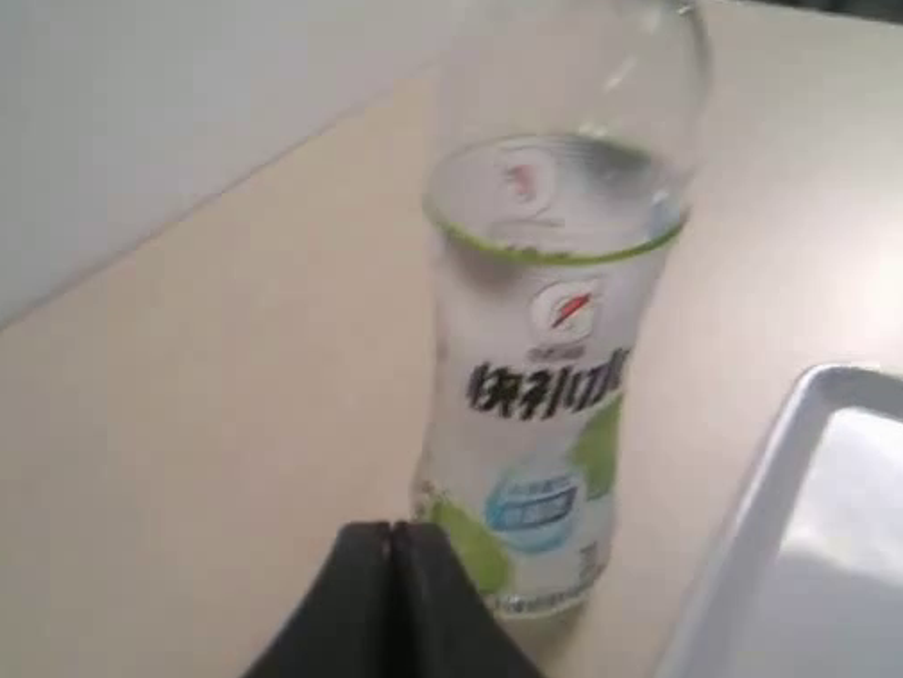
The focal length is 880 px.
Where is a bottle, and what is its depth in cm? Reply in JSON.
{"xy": [574, 84], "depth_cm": 21.0}
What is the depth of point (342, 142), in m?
0.58
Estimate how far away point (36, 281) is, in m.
0.43
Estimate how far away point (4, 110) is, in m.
0.38
